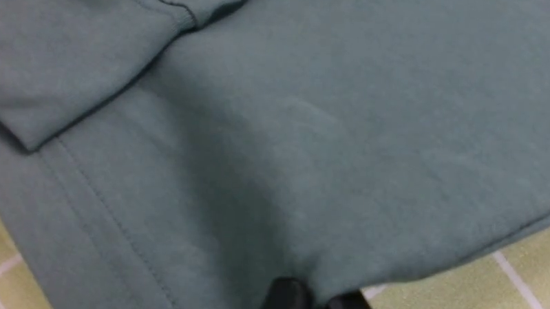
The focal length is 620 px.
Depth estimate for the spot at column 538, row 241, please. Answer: 0.195 m
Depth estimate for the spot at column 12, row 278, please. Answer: 0.215 m
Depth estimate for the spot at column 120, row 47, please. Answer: 0.174 m
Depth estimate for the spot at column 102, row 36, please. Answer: 0.174 m
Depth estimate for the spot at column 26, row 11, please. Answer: 0.175 m
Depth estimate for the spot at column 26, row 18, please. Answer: 0.175 m
